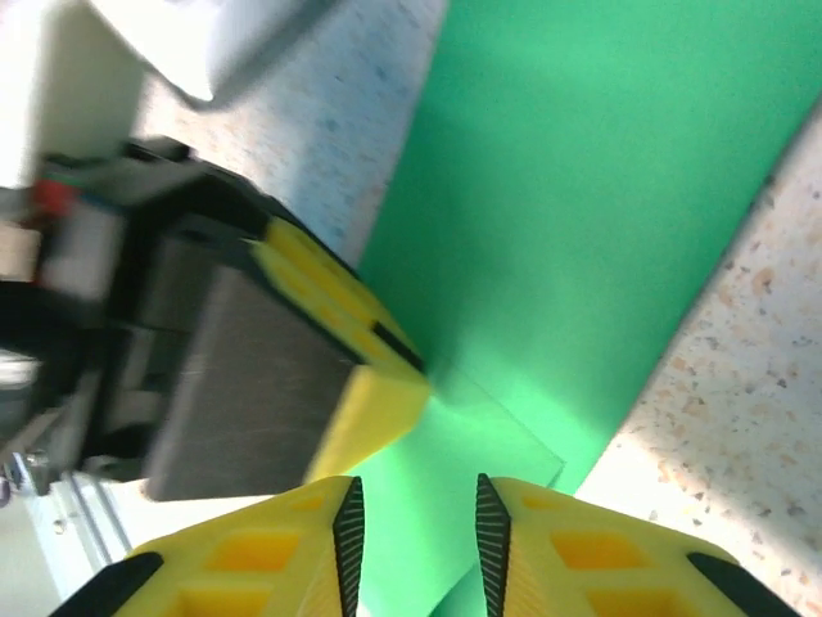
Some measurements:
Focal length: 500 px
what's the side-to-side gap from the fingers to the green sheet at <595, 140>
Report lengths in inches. right by 1.7
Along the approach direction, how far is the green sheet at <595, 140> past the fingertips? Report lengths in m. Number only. 0.059
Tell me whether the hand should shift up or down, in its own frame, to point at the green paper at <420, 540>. down
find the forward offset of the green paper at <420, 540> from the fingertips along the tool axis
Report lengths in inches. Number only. 1.6
